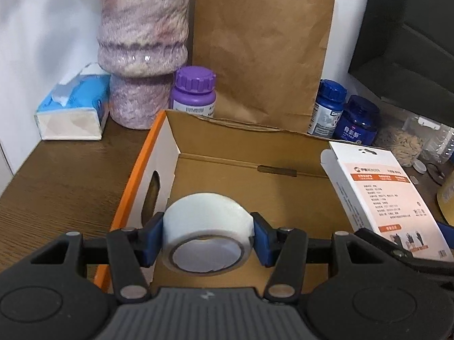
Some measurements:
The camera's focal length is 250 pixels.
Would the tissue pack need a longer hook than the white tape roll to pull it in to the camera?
Yes
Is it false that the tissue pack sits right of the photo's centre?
Yes
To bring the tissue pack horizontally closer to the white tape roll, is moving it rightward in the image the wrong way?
No
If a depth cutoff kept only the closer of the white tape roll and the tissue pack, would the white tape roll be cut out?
No
